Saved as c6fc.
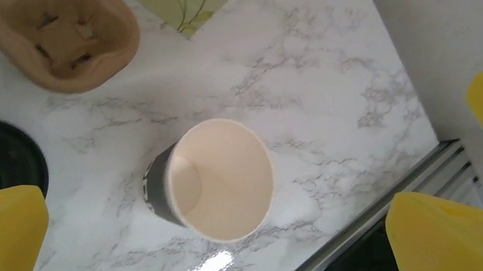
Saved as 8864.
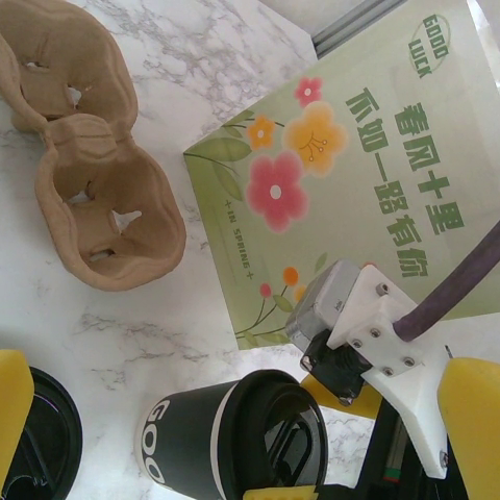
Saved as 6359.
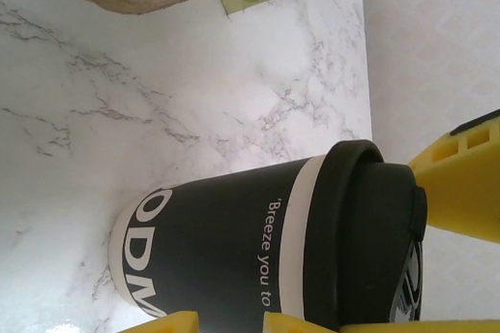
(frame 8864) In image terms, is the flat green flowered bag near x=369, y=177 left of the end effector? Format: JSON {"answer": false}
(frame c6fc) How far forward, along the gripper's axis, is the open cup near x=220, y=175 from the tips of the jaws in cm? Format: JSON {"answer_cm": 17.6}
